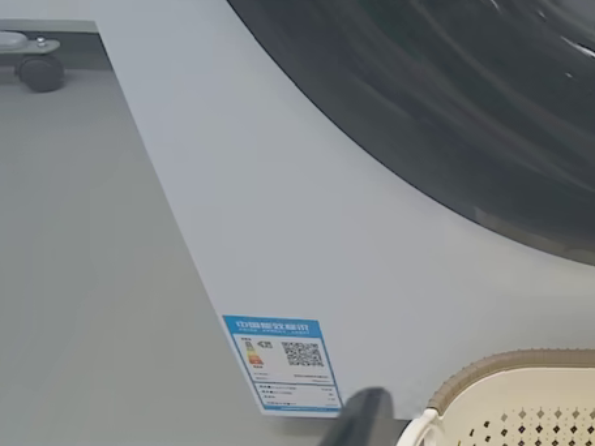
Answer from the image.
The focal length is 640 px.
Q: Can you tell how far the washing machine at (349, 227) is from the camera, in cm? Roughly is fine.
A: 35
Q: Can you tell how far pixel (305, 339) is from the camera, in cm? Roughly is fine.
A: 43
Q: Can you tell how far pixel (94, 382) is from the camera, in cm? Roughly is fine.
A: 59
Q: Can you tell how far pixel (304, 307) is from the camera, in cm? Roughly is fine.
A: 40
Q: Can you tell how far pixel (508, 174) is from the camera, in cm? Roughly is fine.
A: 27
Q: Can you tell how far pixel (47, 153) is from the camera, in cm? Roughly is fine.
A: 89
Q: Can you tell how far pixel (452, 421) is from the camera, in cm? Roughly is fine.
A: 35
